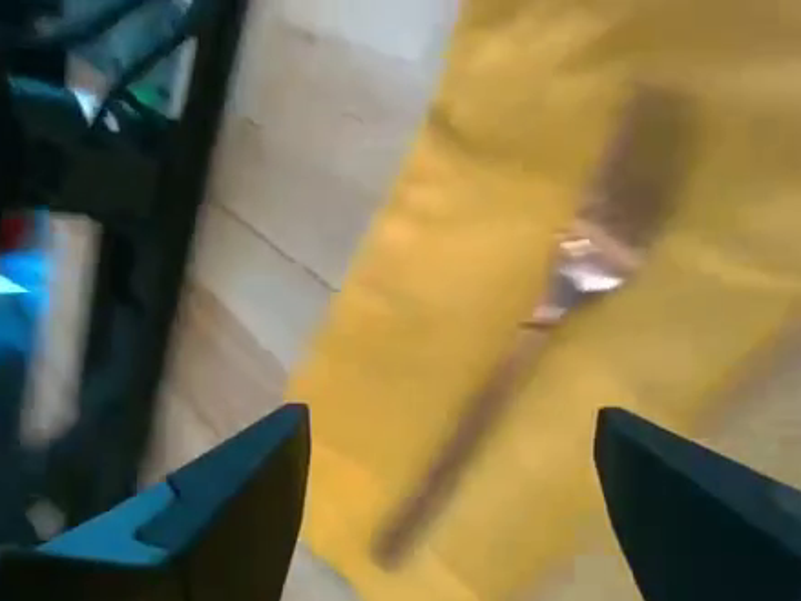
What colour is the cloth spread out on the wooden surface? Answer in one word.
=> Yellow
From the fingertips, how far forward (along the gripper axis) is the fork at column 477, row 413 in inches?
=> Around 2.6 in
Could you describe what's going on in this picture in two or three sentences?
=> A blurry fork with a coppery tint lies on a yellow cloth over a pale wooden surface. The dark tips of a gripper reach in from the bottom corners, on either side of the fork's handle. Along the left edge there is a dark frame-like structure with some indistinct bright shapes behind it.
The fork at column 477, row 413, left or right of the fingertips, and how much in inches?
=> Right 0.5 in
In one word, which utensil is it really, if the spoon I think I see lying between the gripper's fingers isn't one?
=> Fork
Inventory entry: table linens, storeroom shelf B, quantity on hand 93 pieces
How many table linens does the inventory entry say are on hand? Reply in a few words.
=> 93 pieces
